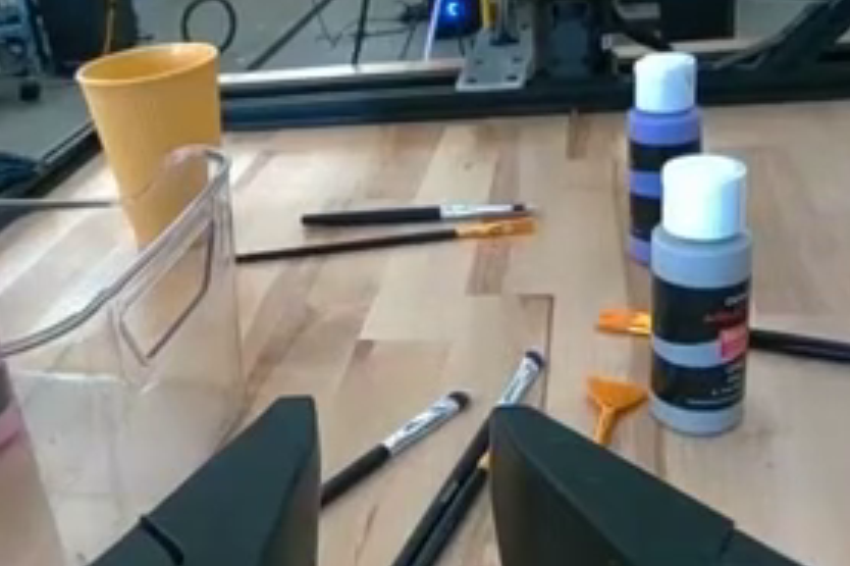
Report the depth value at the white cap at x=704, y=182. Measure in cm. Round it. 33 centimeters
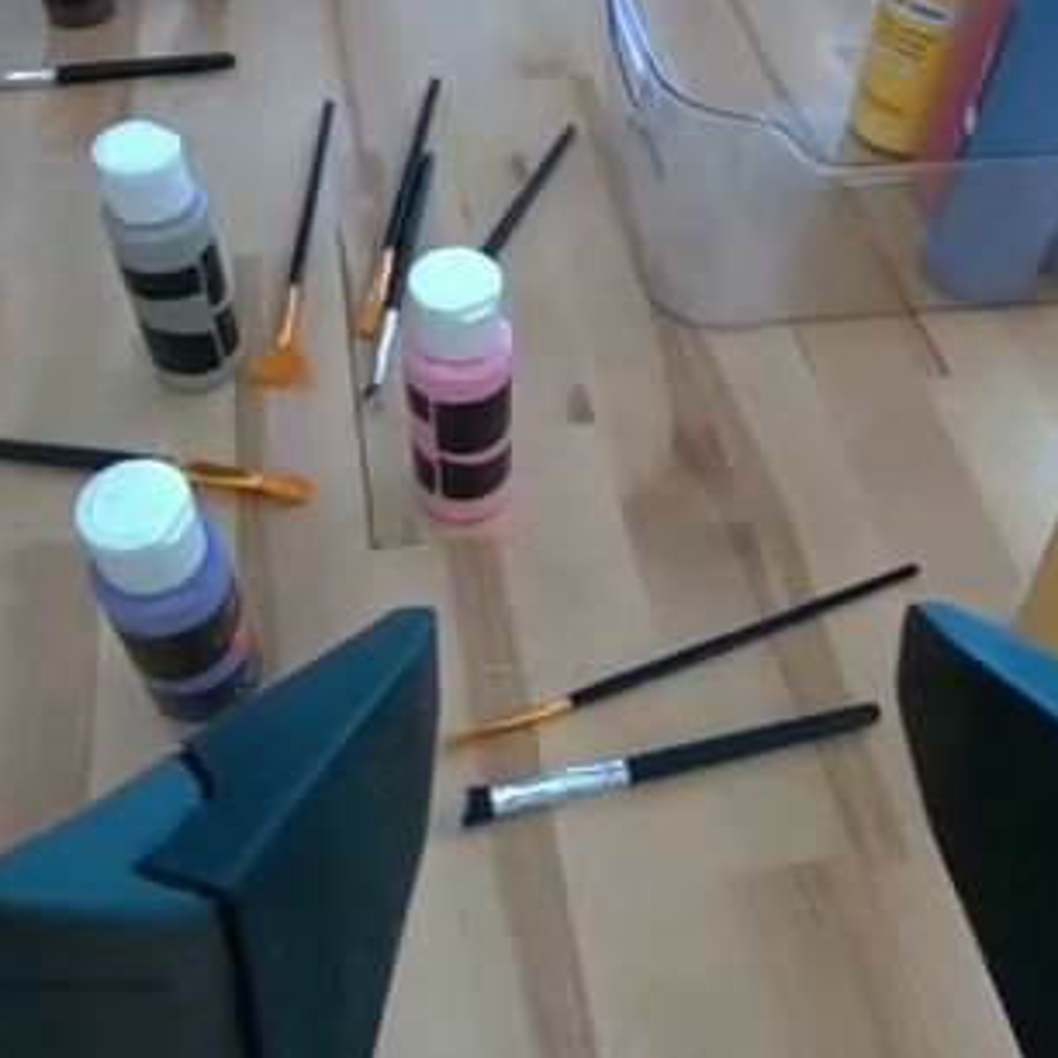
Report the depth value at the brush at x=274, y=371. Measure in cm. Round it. 42 centimeters
